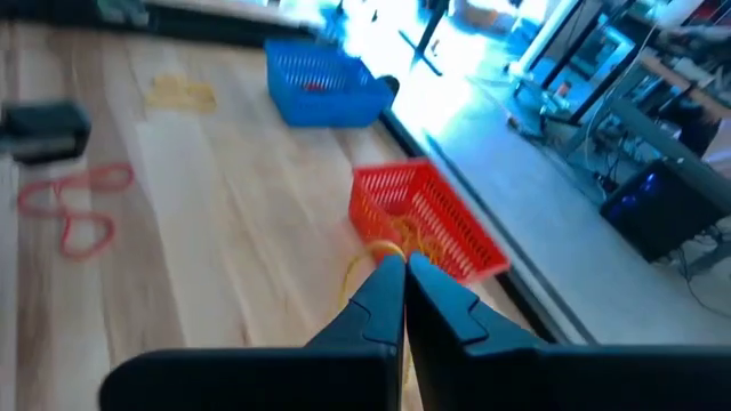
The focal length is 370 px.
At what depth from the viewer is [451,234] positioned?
1.359ft

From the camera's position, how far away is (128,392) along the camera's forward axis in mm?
35

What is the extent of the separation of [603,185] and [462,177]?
4.547 feet

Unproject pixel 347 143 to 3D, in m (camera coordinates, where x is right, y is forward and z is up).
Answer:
(-0.034, 0.495, 0.083)

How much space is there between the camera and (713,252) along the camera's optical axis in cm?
241.7

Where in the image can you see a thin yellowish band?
(377,262)

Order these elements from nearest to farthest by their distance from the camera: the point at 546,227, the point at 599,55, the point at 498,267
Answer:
the point at 498,267 < the point at 546,227 < the point at 599,55

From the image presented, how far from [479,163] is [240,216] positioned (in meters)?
2.225

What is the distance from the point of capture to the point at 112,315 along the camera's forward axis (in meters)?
0.255

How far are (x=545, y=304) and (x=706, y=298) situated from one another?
2799mm

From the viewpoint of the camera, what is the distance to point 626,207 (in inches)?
97.19

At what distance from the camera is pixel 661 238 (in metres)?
2.335

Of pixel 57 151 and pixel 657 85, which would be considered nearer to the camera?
pixel 57 151

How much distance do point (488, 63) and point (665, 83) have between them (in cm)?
170.5

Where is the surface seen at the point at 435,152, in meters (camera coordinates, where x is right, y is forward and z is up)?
(0.387, 2.303, 0.331)

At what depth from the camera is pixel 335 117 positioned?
1.602 feet

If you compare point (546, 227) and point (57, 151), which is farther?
point (546, 227)

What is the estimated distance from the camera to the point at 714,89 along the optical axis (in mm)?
2220
